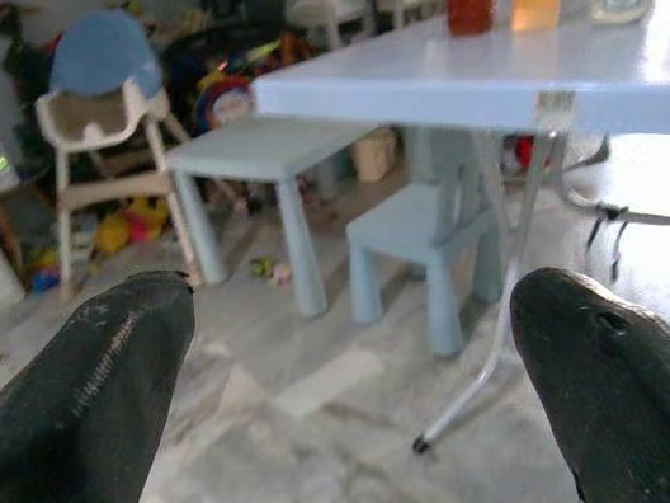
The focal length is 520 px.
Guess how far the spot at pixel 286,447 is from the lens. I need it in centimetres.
roughly 105.3 centimetres

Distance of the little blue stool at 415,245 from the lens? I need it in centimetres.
roughly 114.0 centimetres

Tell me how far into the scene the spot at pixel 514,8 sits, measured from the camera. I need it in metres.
roughly 0.633 metres

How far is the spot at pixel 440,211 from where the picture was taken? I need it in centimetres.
roughly 110.7 centimetres

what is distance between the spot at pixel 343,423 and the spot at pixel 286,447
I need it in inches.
roughly 5.0 inches

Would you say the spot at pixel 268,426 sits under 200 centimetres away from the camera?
yes

